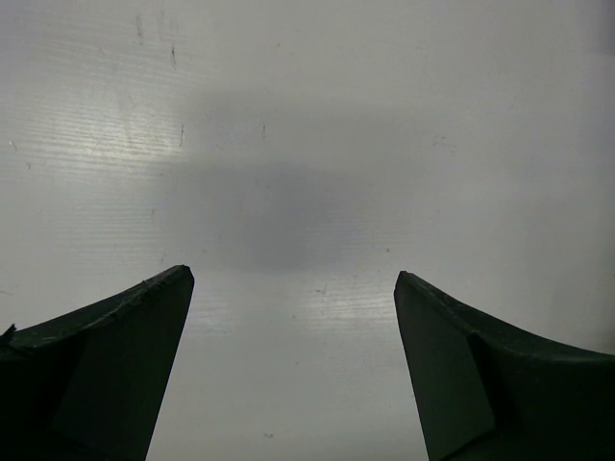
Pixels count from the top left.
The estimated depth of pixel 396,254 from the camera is 37 cm.
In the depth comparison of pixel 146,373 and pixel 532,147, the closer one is pixel 146,373.
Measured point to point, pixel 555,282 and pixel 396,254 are 22 cm apart.
